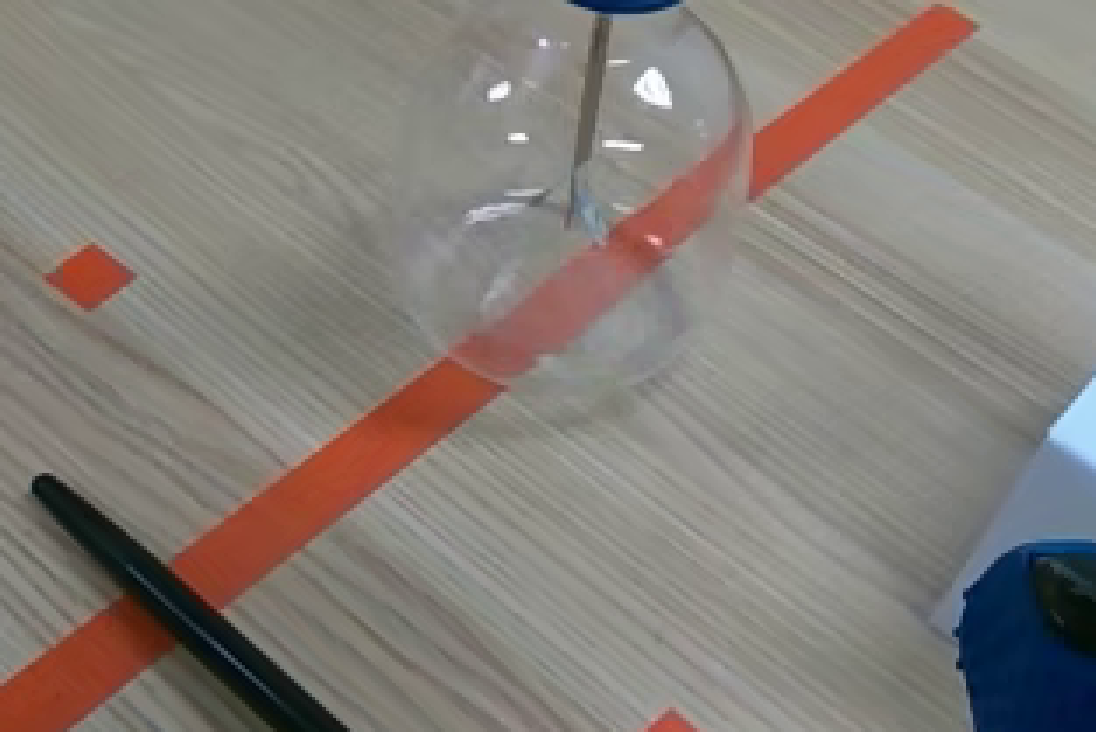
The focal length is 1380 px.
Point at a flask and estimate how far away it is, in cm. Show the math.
Position in the image: (569, 169)
Edge pixels: (457, 28), (742, 89)
Span in pixels = √((742 − 457)² + (89 − 28)²) = 291 px
Real span ≈ 7.3 cm
Distance from the camera = focal length × real span / span in pixels = 1380 × 7.3 / 291 = 34.6 cm
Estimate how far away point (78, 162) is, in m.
0.42
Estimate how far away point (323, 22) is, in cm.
47.2
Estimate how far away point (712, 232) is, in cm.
36.0
